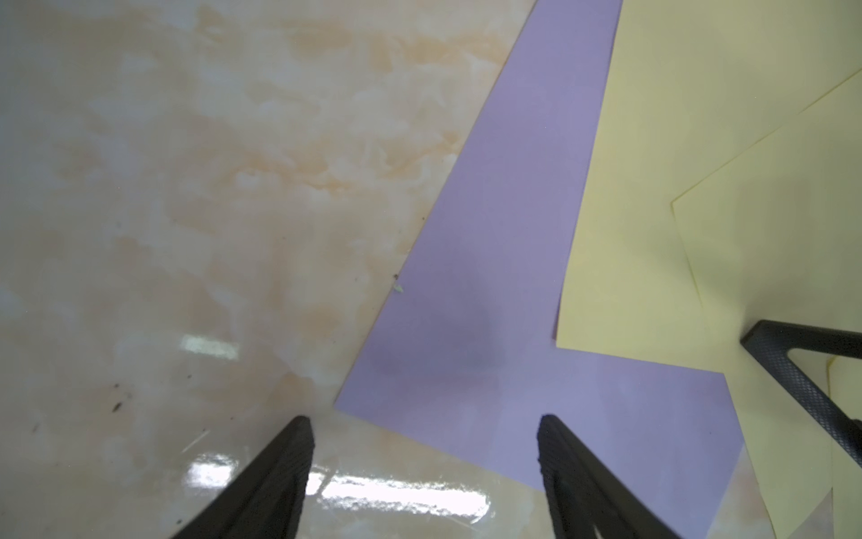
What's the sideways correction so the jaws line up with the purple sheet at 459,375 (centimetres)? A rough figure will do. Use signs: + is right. 1
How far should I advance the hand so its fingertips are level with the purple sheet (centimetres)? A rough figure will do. 2
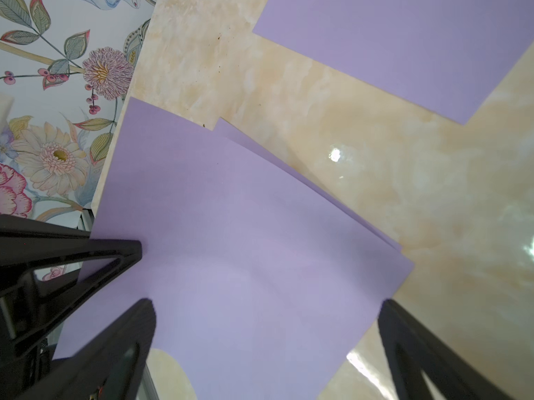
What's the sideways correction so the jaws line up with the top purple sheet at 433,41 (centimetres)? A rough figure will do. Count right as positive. 9
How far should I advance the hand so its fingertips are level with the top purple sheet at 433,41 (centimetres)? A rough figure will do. 9
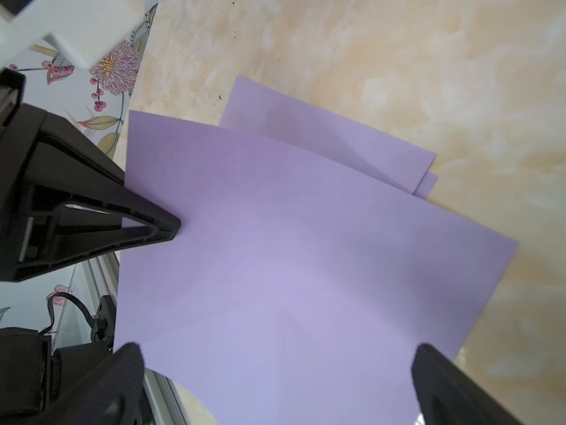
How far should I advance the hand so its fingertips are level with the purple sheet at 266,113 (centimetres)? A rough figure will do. 18
